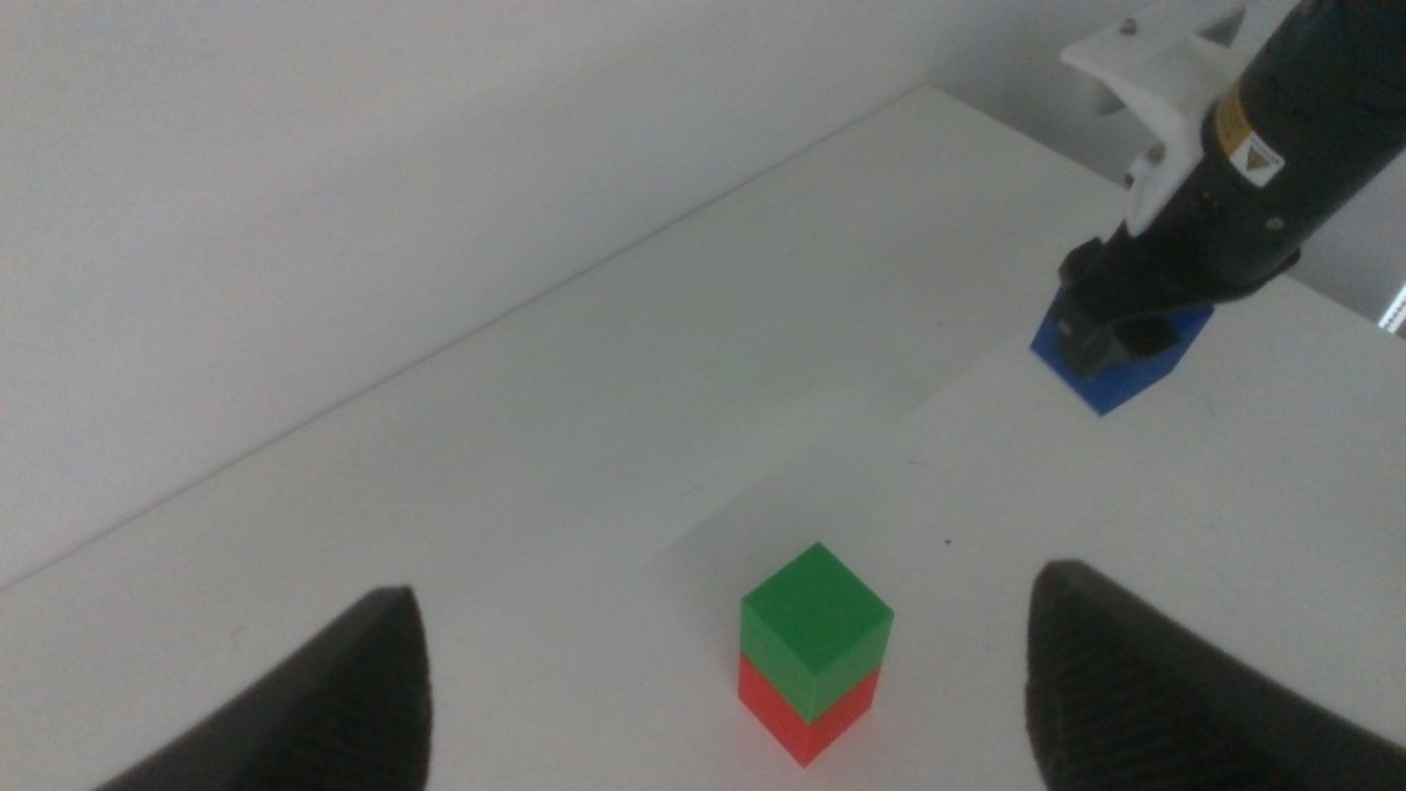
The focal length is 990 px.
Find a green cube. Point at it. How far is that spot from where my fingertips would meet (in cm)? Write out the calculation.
Where the fingertips would meet: at (745, 639), depth ≈ 11.9 cm
Green cube: at (818, 622), depth ≈ 43.6 cm
Forward = object depth − fingertip depth = 43.6 − 11.9 = 31.7 cm
Right of the fingertips ≈ 4.2 cm
Down from the fingertips ≈ 6.9 cm
Distance = √(forward² + right² + down²) = √(31.7² + 4.2² + 6.9²) = 32.7 cm
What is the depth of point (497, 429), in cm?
67.6
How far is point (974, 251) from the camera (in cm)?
78.2
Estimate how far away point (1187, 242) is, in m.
0.370
